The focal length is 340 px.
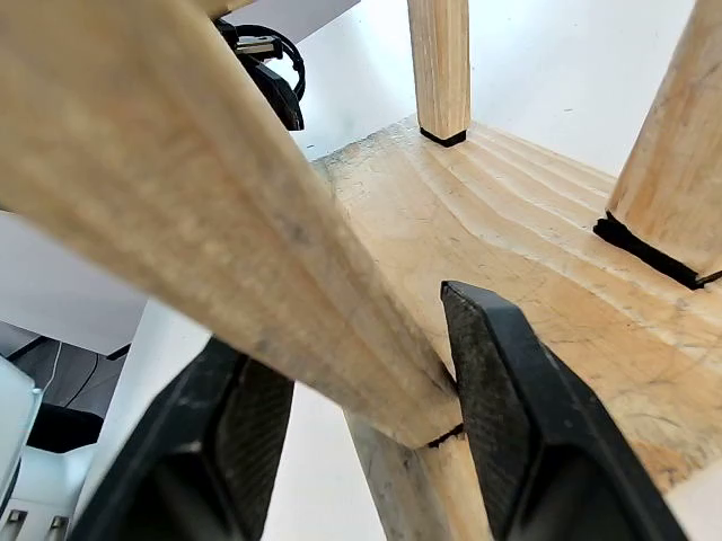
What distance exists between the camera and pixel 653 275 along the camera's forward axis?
11.4 centimetres

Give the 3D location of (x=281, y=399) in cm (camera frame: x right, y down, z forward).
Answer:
(-1.8, 2.4, 7.1)

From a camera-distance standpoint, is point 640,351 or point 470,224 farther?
point 470,224

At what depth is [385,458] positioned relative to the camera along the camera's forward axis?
11.3 cm

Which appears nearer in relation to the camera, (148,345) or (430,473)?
(430,473)

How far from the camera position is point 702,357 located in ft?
0.301

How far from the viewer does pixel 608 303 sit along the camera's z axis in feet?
0.361

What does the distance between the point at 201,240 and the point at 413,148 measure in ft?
0.703

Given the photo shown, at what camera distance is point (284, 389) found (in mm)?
71

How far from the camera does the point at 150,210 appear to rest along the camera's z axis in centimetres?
5.0

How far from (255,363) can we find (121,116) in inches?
1.67

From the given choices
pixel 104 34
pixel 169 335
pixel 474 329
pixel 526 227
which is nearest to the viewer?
pixel 104 34

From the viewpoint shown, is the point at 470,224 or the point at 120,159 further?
the point at 470,224

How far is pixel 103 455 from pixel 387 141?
0.296 metres

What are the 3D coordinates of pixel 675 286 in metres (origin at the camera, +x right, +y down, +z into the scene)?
(0.097, 0.002, 0.108)

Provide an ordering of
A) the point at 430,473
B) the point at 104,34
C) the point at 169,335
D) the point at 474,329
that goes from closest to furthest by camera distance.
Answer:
the point at 104,34 → the point at 474,329 → the point at 430,473 → the point at 169,335

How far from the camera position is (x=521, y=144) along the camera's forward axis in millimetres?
206

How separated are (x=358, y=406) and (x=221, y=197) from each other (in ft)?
0.165

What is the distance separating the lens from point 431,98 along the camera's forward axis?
221 mm

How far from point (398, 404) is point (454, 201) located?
0.126m

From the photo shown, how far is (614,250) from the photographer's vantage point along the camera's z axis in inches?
4.84

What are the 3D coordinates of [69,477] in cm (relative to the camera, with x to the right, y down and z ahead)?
(-19.4, 12.7, 22.0)

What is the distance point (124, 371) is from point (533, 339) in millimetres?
315
